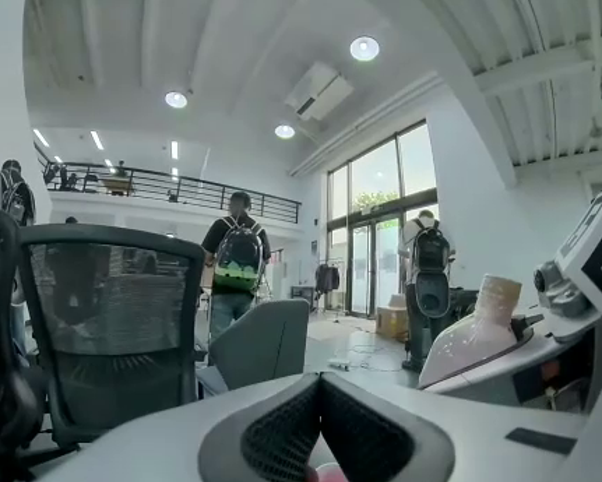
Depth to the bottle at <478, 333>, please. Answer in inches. Roughly 4.1 in from the viewpoint.
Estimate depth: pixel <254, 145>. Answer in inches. It's 217.8 in away.
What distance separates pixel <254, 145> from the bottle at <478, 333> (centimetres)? roughly 618.8 cm
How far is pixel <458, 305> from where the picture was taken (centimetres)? I'd estimate 208.2 cm.
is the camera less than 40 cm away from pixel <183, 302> no
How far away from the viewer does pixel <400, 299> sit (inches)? Approximately 127.5 in.
